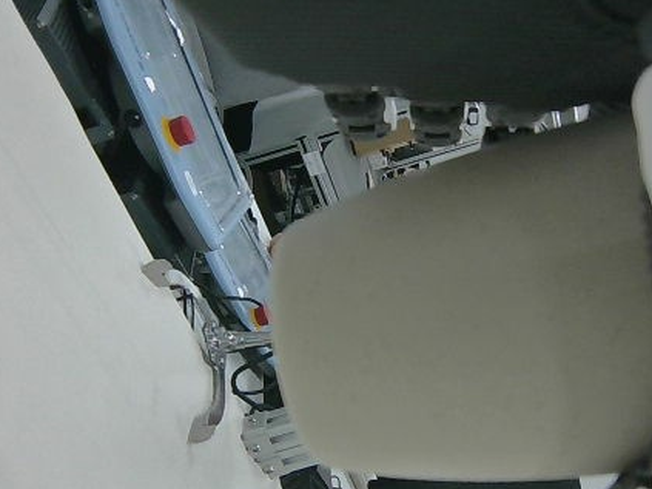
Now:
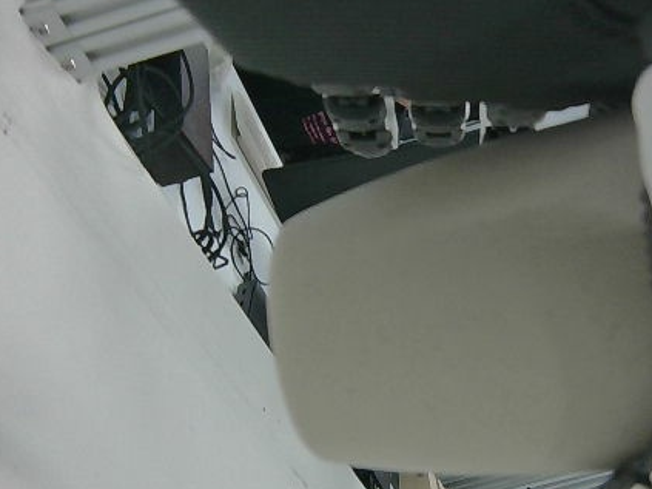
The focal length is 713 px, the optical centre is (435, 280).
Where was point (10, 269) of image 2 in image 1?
out of view
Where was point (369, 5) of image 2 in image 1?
on the gripper
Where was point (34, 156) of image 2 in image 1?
out of view
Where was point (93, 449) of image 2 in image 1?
out of view
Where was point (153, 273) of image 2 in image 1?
out of view
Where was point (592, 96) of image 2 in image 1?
on the gripper
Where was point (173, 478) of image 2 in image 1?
out of view
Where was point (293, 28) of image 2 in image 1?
on the gripper
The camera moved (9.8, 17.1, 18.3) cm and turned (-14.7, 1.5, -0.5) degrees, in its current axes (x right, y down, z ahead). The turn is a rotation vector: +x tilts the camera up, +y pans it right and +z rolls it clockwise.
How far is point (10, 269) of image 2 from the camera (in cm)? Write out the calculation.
Match in image 1: out of view, so can't triangulate
Depth by eye ≈ 44.3 cm
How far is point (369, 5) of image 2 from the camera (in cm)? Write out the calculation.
Match in image 1: it moves with the camera, so can't triangulate
Depth by eye ≈ 8.1 cm
